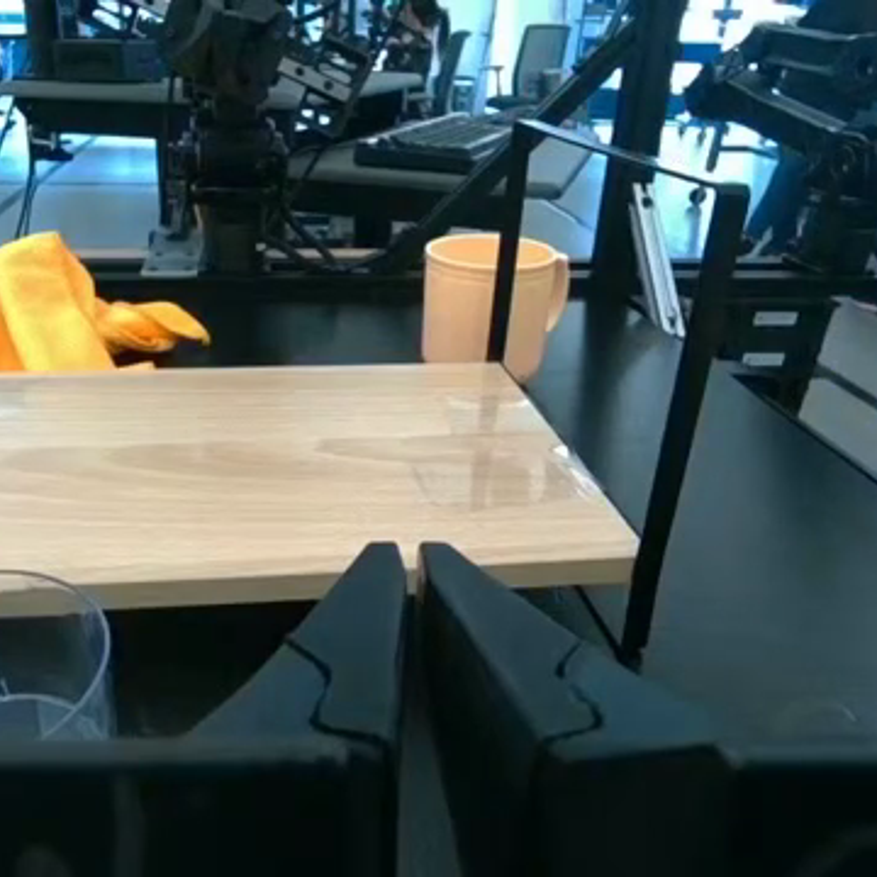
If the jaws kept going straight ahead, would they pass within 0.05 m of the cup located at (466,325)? No
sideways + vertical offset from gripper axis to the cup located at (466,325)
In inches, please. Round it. Go 3 in to the right and 2 in down.
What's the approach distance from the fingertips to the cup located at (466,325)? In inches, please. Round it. About 16 in along the axis.
